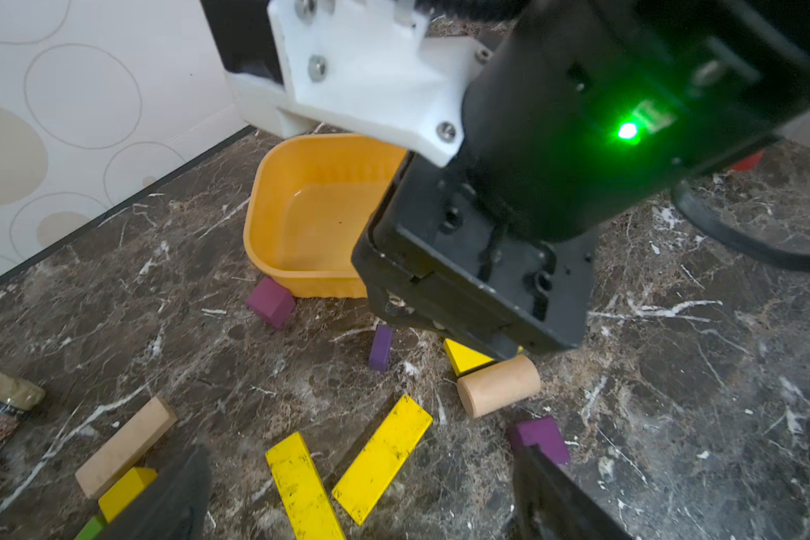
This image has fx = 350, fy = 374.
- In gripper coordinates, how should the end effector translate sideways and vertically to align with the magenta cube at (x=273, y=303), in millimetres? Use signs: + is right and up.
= (-81, -90)
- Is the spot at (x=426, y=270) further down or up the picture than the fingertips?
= up
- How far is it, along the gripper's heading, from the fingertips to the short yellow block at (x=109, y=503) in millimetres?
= 91
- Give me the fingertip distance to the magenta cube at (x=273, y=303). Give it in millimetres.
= 244
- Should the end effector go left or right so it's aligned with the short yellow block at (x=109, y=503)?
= left
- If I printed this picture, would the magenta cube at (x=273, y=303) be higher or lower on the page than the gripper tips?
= higher
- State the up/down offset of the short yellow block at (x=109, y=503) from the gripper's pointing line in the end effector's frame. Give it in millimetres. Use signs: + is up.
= -172
